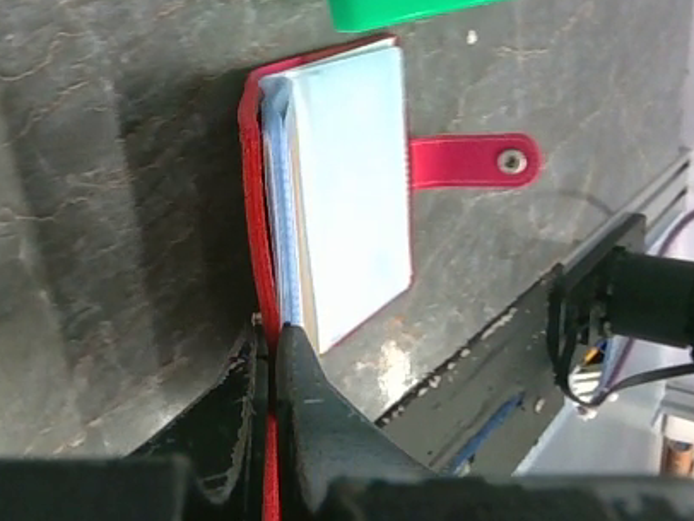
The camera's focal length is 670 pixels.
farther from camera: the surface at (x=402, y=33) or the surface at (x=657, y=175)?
the surface at (x=657, y=175)

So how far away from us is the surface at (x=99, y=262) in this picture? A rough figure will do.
16 cm

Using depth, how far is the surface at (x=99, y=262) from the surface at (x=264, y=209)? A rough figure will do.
5 cm

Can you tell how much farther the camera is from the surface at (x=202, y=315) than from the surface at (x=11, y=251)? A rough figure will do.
5 cm

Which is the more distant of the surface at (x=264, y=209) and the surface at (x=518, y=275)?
the surface at (x=518, y=275)

